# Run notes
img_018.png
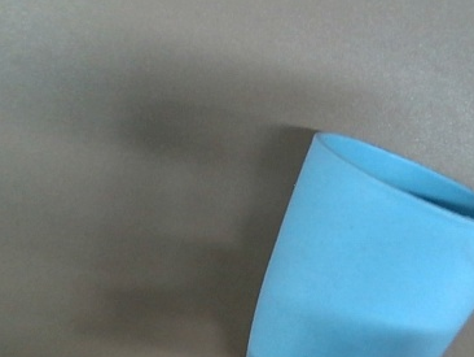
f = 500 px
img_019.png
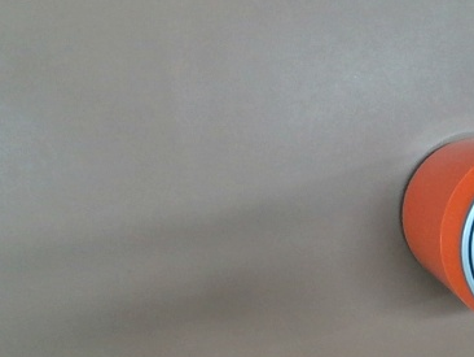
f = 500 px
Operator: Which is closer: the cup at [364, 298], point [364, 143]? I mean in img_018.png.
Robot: cup at [364, 298]
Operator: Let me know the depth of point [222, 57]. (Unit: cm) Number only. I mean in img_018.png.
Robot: 21.1
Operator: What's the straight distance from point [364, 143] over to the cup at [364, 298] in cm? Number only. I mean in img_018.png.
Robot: 6.7
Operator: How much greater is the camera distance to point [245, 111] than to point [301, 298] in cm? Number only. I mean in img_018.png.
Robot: 5.4
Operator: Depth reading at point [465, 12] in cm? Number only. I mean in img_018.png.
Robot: 19.2
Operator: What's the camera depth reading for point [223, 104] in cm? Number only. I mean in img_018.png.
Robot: 21.4
